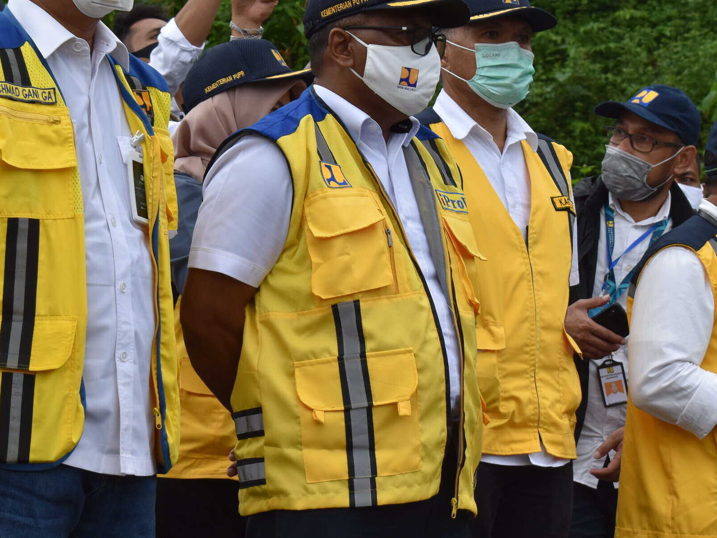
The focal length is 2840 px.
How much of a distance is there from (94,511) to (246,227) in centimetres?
80

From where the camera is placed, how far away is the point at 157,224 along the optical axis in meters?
6.71

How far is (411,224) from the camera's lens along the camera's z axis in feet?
23.7

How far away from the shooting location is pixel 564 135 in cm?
2512

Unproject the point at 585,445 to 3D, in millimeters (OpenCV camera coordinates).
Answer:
(828, 641, 10369)

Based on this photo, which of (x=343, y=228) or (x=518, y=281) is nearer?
(x=343, y=228)

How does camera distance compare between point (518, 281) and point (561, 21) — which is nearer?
point (518, 281)

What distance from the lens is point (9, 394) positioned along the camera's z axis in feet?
19.9

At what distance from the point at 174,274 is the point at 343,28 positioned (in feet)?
3.86

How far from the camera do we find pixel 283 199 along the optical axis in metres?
6.82

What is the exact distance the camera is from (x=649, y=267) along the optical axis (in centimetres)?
860

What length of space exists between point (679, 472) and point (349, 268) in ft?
6.80

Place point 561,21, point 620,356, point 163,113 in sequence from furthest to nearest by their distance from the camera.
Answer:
point 561,21
point 620,356
point 163,113

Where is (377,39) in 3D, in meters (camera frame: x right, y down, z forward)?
(0.05, -0.59, 7.36)

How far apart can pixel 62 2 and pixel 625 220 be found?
4.59 metres

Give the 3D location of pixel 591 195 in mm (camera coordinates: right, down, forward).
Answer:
(904, -284, 11019)

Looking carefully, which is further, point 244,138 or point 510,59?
point 510,59

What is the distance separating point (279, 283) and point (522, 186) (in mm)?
2685

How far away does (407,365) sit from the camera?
666 cm

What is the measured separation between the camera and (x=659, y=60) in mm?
27280

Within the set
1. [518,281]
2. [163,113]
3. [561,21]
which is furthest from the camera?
[561,21]

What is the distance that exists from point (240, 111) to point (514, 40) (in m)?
1.03

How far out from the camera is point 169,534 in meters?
8.63
